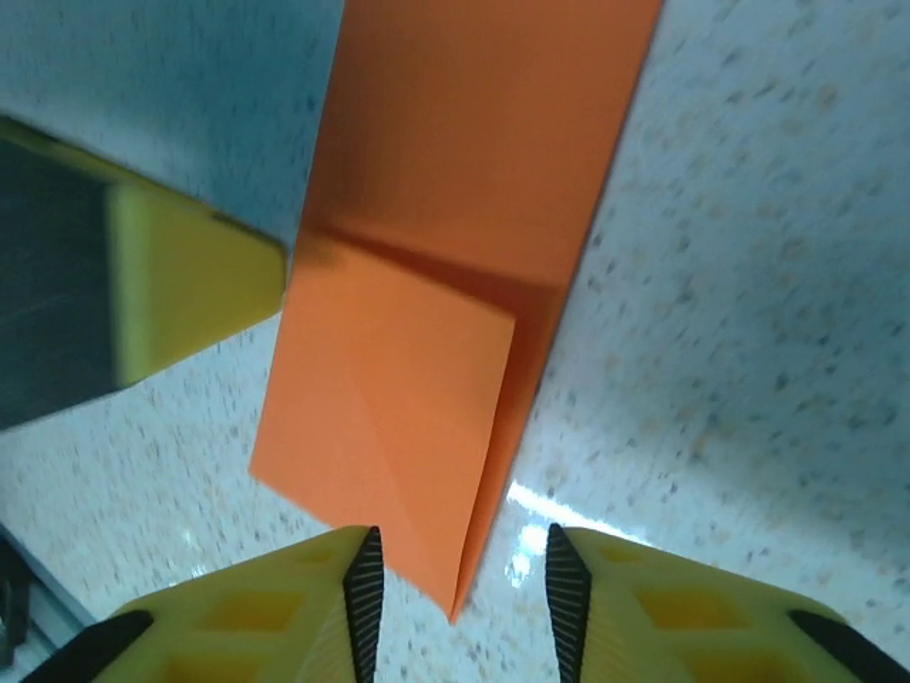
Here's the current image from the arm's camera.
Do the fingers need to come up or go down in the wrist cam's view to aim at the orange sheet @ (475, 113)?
Should be up.
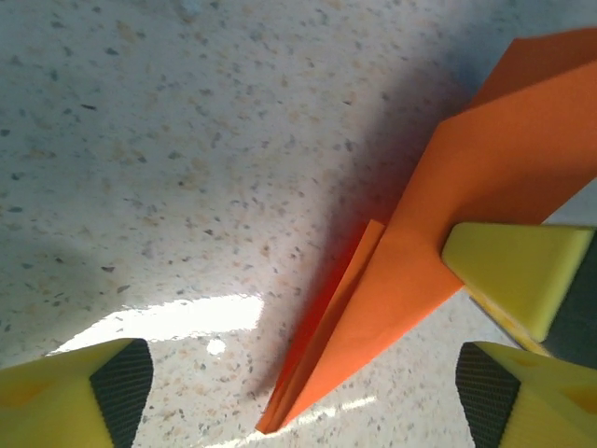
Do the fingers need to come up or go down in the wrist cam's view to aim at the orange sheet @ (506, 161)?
Should be up.
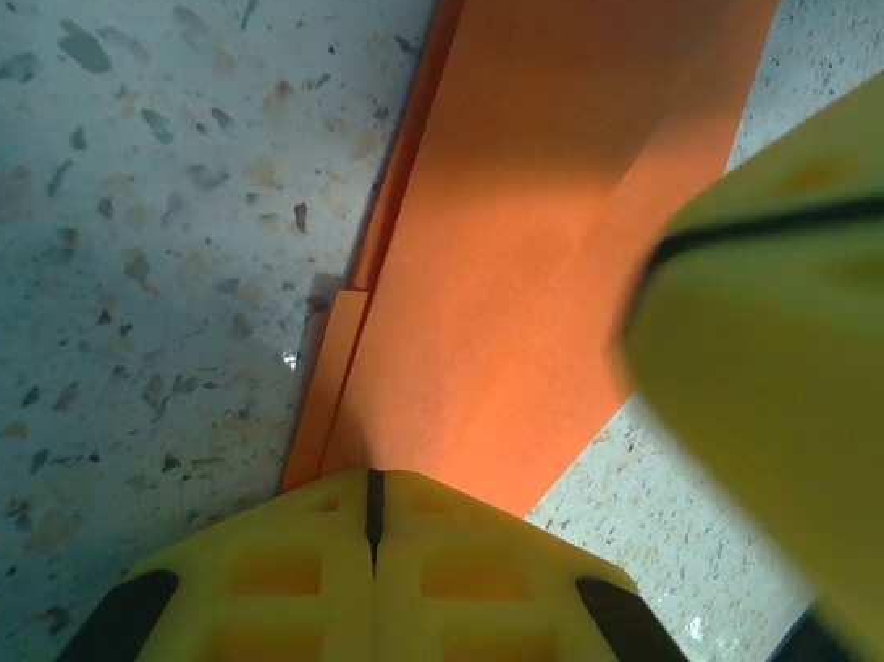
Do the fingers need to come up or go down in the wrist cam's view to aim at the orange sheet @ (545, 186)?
Should be up.
